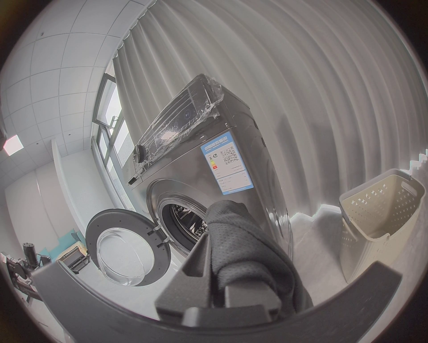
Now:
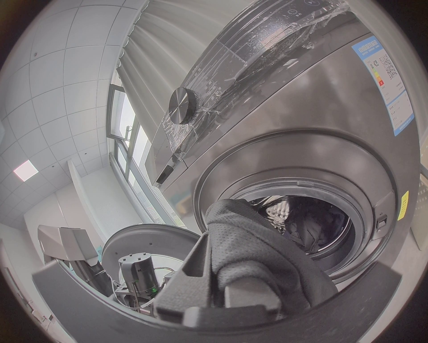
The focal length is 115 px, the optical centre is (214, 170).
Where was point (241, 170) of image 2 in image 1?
[163, 188]
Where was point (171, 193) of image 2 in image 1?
[136, 190]
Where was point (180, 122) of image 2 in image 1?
[137, 162]
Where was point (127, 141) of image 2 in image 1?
[111, 128]
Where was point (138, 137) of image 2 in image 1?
[121, 128]
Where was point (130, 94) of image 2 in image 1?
[120, 88]
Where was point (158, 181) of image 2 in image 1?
[129, 182]
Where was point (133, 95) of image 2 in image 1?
[123, 90]
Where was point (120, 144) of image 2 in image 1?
[104, 130]
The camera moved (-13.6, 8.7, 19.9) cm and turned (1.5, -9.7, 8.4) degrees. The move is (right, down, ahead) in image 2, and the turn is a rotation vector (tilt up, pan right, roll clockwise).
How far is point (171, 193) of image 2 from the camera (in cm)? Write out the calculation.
In image 1: (136, 190)
Lens distortion: too large to triangulate
Depth by eye ≈ 32.1 cm
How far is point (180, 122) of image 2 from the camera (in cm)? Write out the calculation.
In image 1: (137, 162)
Lens distortion: too large to triangulate
Depth by eye ≈ 17.0 cm
